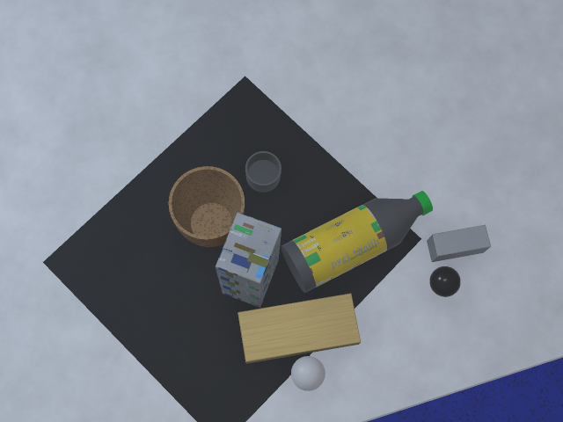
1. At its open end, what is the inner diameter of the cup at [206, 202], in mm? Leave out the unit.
84
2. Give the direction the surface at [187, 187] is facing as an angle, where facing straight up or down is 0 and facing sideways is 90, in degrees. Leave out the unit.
85
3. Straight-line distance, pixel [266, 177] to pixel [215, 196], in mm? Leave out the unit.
75
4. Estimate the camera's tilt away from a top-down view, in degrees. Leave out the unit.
15
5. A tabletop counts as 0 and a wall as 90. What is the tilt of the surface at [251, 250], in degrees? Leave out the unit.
0
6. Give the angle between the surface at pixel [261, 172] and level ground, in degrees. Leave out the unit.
0
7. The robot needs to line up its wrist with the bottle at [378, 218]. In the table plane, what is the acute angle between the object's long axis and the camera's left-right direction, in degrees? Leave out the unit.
28
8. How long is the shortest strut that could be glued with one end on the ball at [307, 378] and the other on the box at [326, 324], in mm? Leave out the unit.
5
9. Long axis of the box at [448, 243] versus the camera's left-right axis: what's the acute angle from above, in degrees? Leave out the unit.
11
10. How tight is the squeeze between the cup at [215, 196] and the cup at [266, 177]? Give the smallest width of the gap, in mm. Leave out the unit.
32
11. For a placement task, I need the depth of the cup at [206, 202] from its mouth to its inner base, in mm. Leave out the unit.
100
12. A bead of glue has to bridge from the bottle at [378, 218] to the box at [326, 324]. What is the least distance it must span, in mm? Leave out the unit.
10
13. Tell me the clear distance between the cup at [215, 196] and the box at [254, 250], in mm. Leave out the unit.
4
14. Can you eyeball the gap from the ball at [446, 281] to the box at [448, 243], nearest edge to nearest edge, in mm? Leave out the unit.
11
